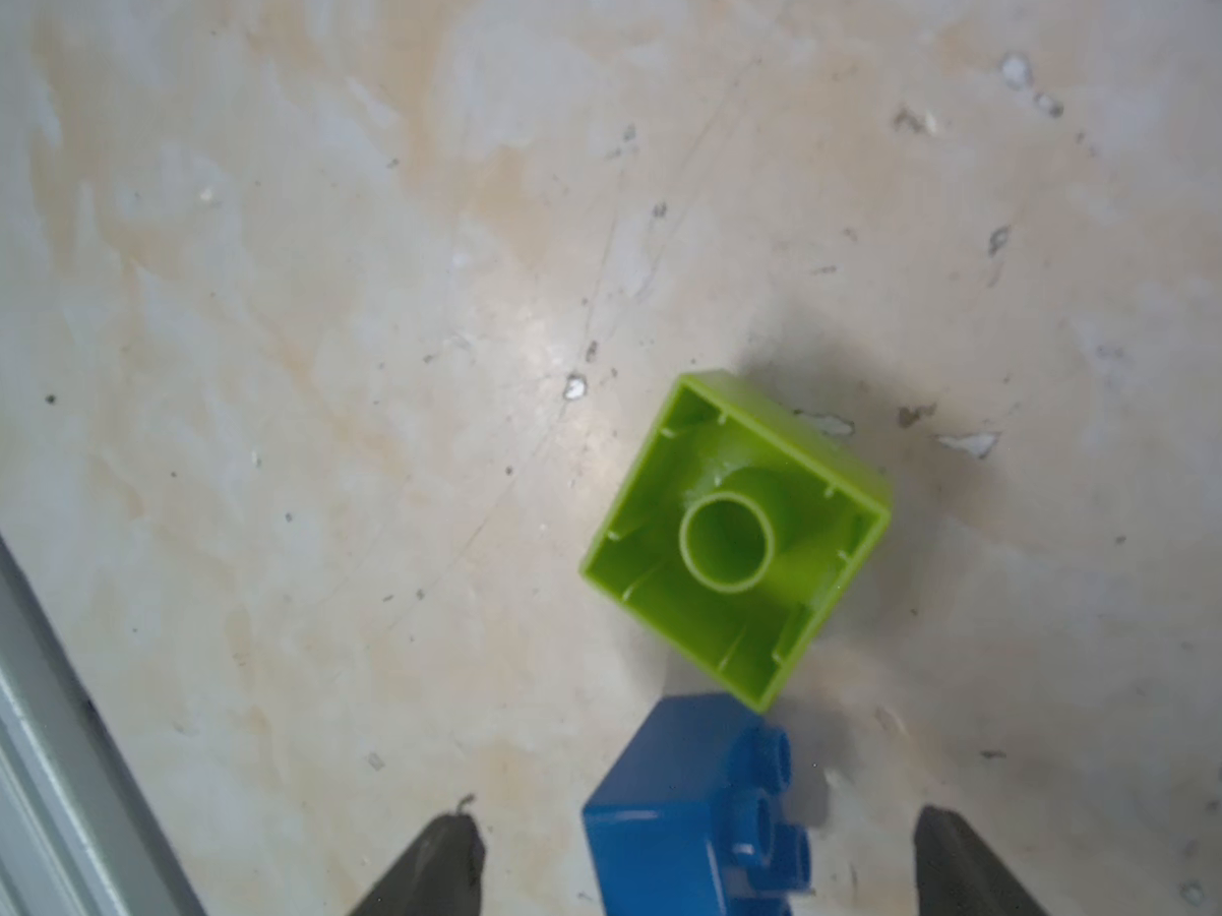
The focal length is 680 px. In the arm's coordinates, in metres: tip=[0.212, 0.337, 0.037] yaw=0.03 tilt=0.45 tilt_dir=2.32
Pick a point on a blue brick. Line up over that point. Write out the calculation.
Blue brick: at (693, 858)
Where the gripper would land: (704, 831)
Gap right in the picture ≈ 0.000 m
Gap up in the picture ≈ 0.000 m
Picture right, in the arm's axes = (cos(yaw), sin(yaw)) = (cos(0.03), sin(0.03)) = (1.000, 0.030)
Picture up, in the arm's axes = (-sin(yaw), cos(yaw)) = (-0.030, 1.000)
Move = gap right · picture right + gap up · picture up = 0.000 · (1.000, 0.030) + 0.000 · (-0.030, 1.000) = (0.000, 0.000) m
Goal = tip + move = (0.212, 0.337) + (0.000, 0.000) = (0.212, 0.337) m
Distance to move = √(0.000² + 0.000²) = 0.000 m
Already lined up (within 0.02 m)? 0.000 < 0.02, so yes
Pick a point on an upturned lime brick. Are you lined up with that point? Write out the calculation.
Upturned lime brick: at (737, 538)
Where the gripper would land: (704, 831)
Gap right in the picture ≈ 0.001 m
Gap up in the picture ≈ 0.036 m
Picture right, in the arm's axes = (cos(yaw), sin(yaw)) = (cos(0.03), sin(0.03)) = (1.000, 0.030)
Picture up, in the arm's axes = (-sin(yaw), cos(yaw)) = (-0.030, 1.000)
Move = gap right · picture right + gap up · picture up = 0.001 · (1.000, 0.030) + 0.036 · (-0.030, 1.000) = (0.000, 0.036) m
Goal = tip + move = (0.212, 0.337) + (0.000, 0.036) = (0.212, 0.373) m
Distance to move = √(0.000² + 0.036²) = 0.036 m
Lined up (within 0.02 m)? 0.036 ≥ 0.02, so no
